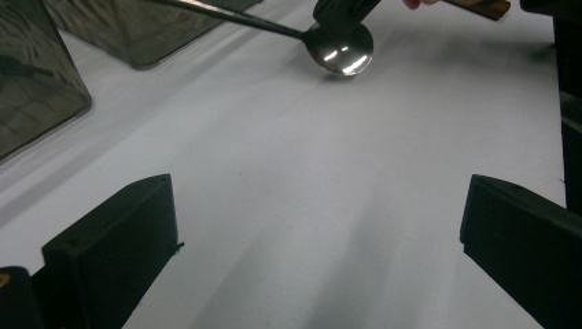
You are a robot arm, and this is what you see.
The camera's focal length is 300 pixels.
Input: Looking at this photo, what's the depth of the spot at pixel (426, 240) in centimetres?
Output: 14.4 cm
Input: Looking at this photo, what's the depth of the spot at pixel (273, 262) in centimetres?
Output: 12.9 cm
Input: Looking at this photo, what's the depth of the bowl located at (339, 48) in centimetres?
Output: 20.0 cm
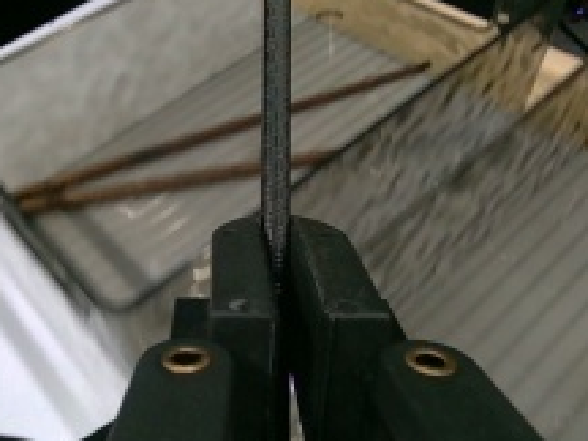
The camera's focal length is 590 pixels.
Input: Looking at this photo, what's the depth of the spot at pixel (439, 314) in centimetres?
Output: 25.8 cm
Input: Looking at this photo, what's the depth of the spot at pixel (161, 126) in centimetres?
Output: 33.4 cm
Input: Looking at this photo, what's the depth of the spot at pixel (526, 219) in centimetres?
Output: 29.1 cm
